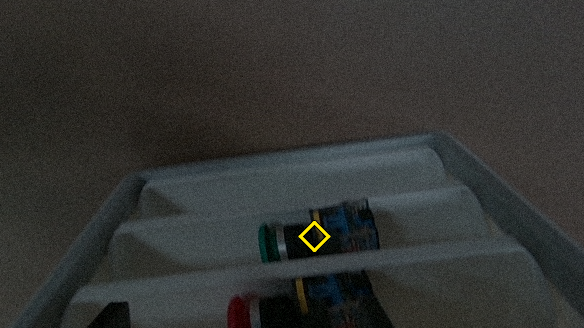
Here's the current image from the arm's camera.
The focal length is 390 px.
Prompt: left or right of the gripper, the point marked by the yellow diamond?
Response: right

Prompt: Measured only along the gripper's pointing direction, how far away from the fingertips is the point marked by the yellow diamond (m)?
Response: 0.085

